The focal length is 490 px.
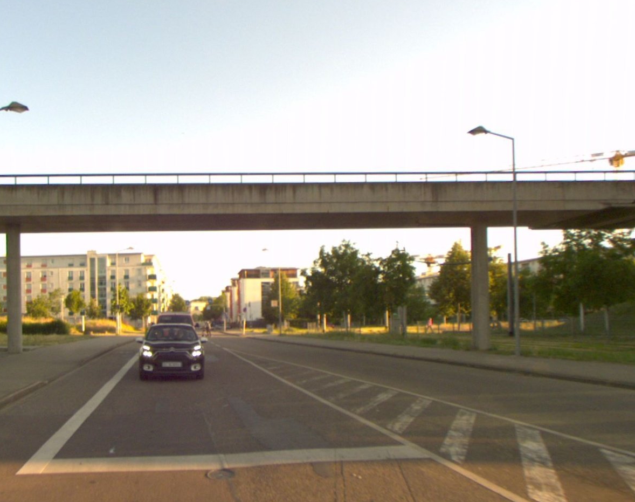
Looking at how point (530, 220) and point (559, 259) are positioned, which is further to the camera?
point (559, 259)

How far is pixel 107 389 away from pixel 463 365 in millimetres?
12323

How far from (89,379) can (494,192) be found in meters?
18.1

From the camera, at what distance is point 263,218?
20692 millimetres

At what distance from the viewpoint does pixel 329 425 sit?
7.56 meters

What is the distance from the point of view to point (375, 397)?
34.5 ft

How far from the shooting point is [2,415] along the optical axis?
289 inches

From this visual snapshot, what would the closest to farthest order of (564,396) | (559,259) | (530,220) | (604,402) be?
1. (604,402)
2. (564,396)
3. (530,220)
4. (559,259)

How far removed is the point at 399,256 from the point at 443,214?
36.7 feet

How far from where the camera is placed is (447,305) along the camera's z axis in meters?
63.2

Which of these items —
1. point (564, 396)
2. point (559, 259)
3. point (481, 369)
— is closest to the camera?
point (564, 396)

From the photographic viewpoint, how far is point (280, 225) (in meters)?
22.6

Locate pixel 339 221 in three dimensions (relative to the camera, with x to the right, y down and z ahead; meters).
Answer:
(0.72, -1.20, 22.55)

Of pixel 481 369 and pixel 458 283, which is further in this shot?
pixel 458 283

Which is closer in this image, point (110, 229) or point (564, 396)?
point (564, 396)

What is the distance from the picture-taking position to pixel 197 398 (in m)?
9.81

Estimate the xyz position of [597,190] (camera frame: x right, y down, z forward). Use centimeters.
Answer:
(1116, -227, 2467)

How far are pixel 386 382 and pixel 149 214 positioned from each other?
11.3 meters

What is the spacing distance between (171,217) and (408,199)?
980 cm

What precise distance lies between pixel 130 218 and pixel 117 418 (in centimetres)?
1296

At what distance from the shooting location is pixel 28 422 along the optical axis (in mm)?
6916

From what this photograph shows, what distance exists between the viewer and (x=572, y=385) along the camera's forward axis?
14.1m

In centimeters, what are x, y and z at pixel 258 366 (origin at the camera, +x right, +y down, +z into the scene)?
(-210, 397, 1672)
